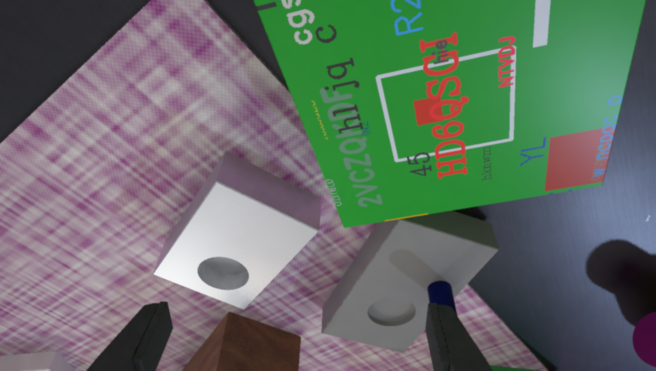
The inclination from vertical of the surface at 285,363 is 0 degrees.
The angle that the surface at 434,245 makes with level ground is 0 degrees.
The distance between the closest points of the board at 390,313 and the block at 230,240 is 32 mm.
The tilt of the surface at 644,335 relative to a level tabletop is 90 degrees.
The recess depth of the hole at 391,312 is 3 mm.
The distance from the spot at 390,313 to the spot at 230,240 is 102 mm.
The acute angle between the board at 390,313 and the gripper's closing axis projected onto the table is 68 degrees.
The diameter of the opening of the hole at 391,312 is 26 mm.
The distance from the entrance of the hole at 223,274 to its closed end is 10 mm.
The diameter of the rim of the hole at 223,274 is 26 mm.
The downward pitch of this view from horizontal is 50 degrees.
